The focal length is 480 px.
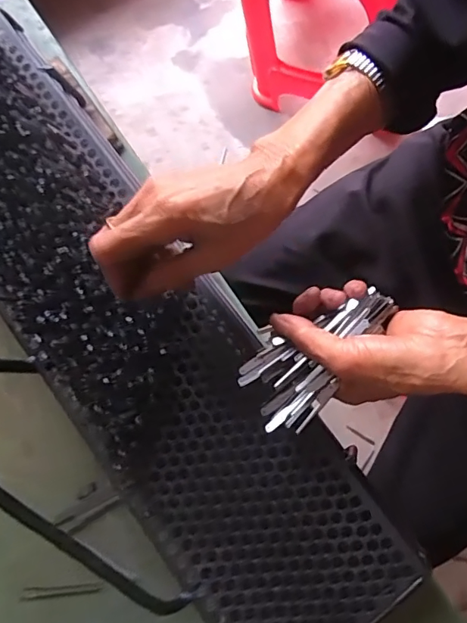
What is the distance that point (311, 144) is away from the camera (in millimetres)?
322

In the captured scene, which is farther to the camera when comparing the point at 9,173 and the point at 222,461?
the point at 9,173

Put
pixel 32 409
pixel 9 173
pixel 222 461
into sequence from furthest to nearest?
pixel 32 409, pixel 9 173, pixel 222 461

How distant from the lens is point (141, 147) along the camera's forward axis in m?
1.20

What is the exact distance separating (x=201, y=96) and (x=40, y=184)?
914 millimetres

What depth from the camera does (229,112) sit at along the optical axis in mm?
1204

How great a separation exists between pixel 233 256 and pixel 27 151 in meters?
0.21

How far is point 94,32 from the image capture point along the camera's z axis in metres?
1.31

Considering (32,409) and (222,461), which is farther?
(32,409)

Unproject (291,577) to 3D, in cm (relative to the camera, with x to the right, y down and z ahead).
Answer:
(5.0, 18.9, 35.6)

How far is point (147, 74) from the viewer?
1.25 metres

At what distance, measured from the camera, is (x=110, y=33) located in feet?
4.27

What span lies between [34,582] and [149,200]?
0.36 meters

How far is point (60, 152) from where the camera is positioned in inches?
16.88

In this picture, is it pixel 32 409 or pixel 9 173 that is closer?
pixel 9 173

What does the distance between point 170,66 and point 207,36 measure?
122mm

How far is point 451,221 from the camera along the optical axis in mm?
399

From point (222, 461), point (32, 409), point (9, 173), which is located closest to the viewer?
point (222, 461)

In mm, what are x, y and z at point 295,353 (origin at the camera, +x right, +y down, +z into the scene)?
(50, 28, 338)

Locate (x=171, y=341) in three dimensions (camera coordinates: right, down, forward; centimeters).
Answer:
(-3.7, 2.0, 38.7)

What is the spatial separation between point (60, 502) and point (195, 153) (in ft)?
3.02

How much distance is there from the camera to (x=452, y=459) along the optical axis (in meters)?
0.50

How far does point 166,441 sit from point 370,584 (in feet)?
0.59
